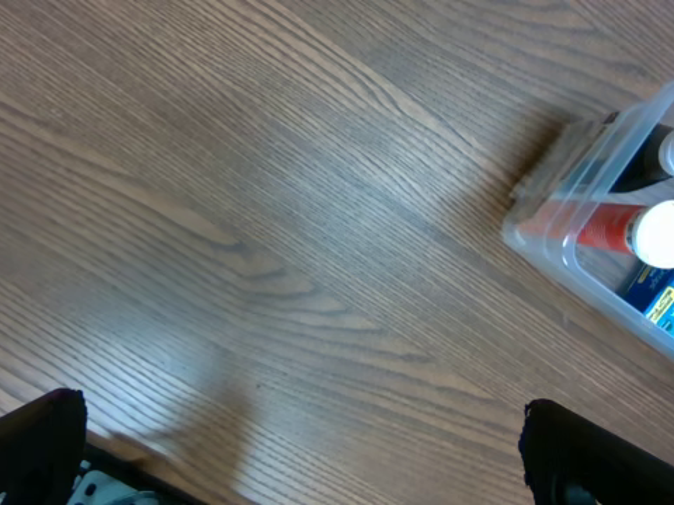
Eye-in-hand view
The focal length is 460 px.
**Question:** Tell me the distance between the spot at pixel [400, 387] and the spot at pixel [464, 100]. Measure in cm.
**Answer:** 23.5

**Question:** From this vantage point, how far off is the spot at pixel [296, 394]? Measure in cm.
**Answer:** 37.1

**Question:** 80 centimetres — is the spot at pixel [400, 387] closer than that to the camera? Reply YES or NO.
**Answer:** YES.

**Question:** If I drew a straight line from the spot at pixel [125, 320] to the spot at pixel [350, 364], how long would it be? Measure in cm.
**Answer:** 18.1

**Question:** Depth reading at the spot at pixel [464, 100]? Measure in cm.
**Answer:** 35.6

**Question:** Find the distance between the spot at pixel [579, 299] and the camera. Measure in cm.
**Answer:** 39.7

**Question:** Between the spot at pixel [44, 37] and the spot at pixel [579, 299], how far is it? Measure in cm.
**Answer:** 46.0

